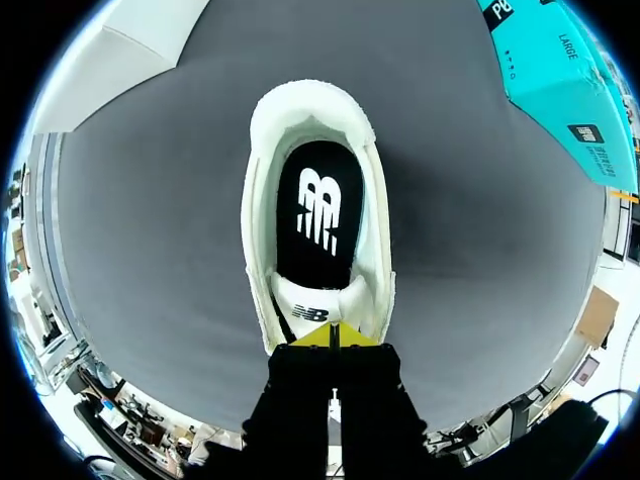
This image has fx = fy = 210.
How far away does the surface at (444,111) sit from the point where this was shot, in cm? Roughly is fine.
Close to 15 cm.
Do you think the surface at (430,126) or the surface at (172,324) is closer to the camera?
The surface at (430,126), I think.
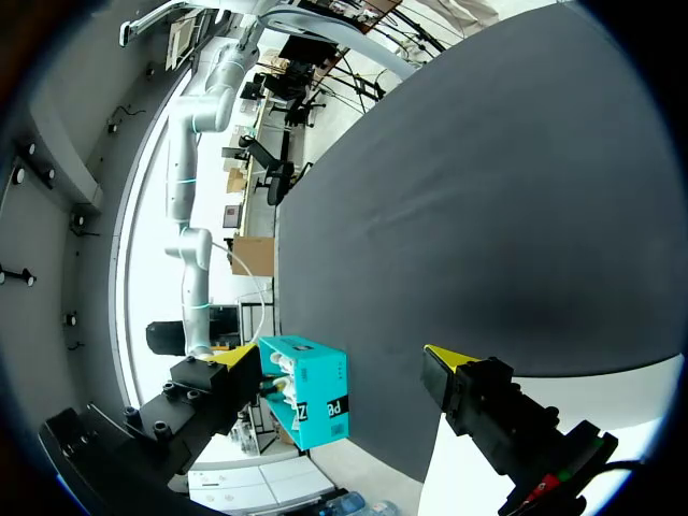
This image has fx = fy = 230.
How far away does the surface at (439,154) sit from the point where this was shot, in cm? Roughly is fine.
Close to 37 cm.
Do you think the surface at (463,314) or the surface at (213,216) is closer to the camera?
The surface at (463,314), I think.
